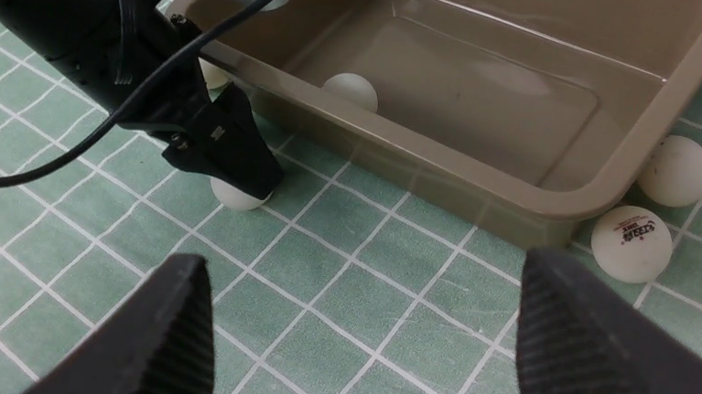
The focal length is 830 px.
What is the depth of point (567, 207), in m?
0.380
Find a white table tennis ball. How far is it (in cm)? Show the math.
Location: (632, 237)
Edges: (604, 271), (658, 217)
Apparent size = √((658 - 604)² + (271 - 217)²) = 76 px
Actual size ≈ 3.9 cm
Depth = focal length × actual size / apparent size = 830 × 3.9 / 76 = 42.6 cm
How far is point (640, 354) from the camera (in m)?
0.087
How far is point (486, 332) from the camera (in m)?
0.441
